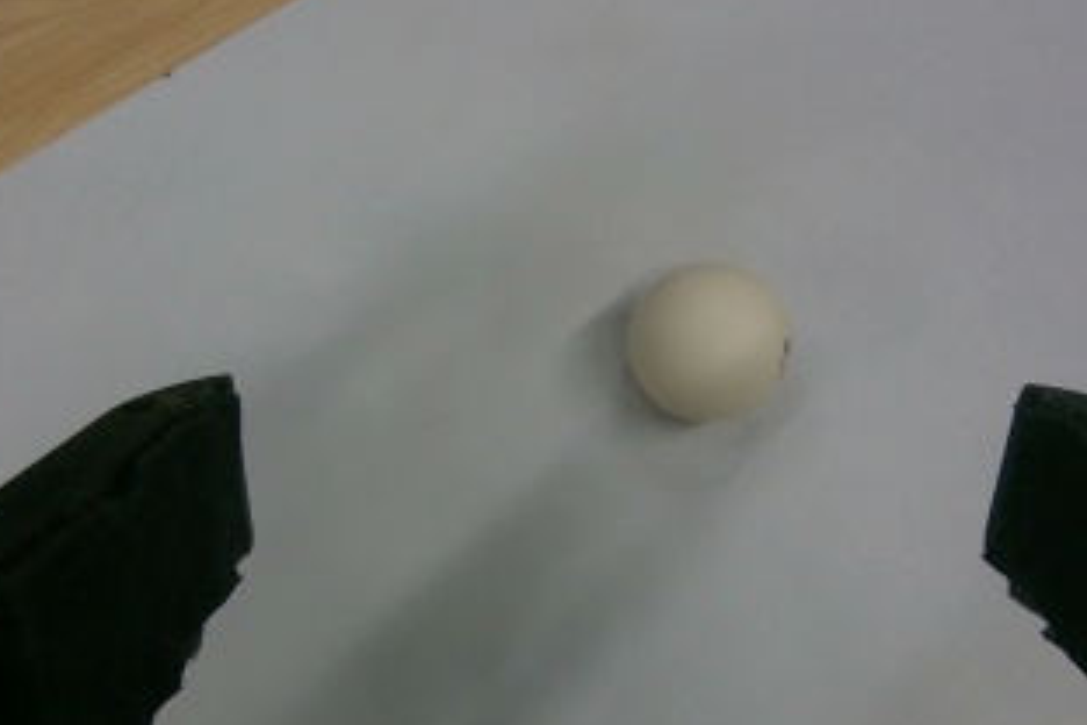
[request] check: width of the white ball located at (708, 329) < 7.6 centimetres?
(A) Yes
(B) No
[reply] (A)
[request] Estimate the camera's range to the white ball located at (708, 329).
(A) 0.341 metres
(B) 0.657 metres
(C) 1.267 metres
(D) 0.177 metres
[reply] (D)
